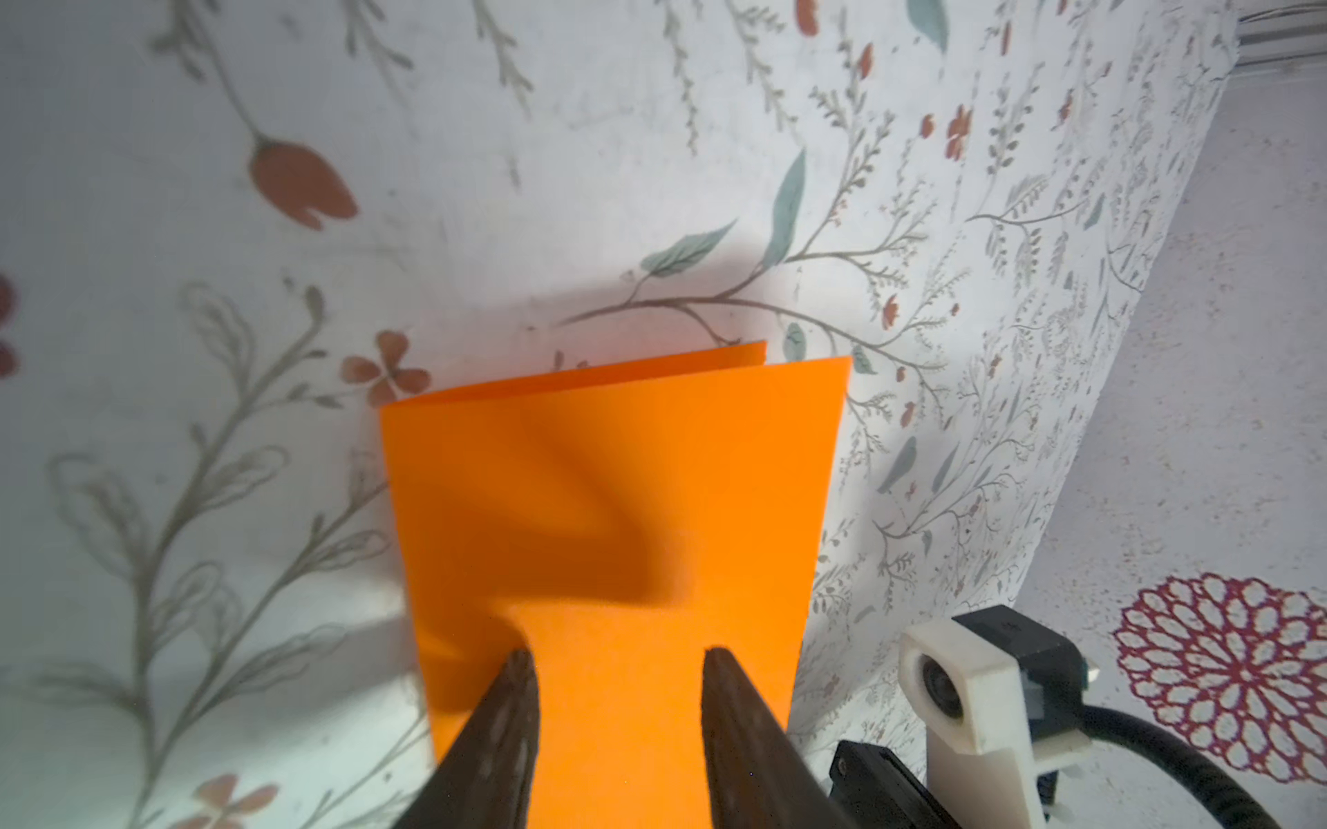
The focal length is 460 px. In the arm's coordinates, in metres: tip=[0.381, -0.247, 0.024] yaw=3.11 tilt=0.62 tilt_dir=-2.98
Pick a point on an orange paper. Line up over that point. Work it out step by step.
Orange paper: at (610, 502)
Going straight down, the gripper lands at: (591, 641)
Offset right in the image ≈ 0.005 m
Offset up in the image ≈ 0.031 m
Image right, in the arm's axes = (cos(yaw), sin(yaw)) = (cos(3.11), sin(3.11)) = (-1.000, 0.032)
Image up, in the arm's axes = (-sin(yaw), cos(yaw)) = (-0.032, -1.000)
Move = offset right · image right + offset up · image up = 0.005 · (-1.000, 0.032) + 0.031 · (-0.032, -1.000) = (-0.006, -0.031) m
New position = tip + move = (0.381, -0.247) + (-0.006, -0.031) = (0.375, -0.278) m
Distance to move = √((-0.006)² + (-0.031)²) = 0.032 m
Lined up before moving (within 0.02 m)? 0.032 ≥ 0.02, so no
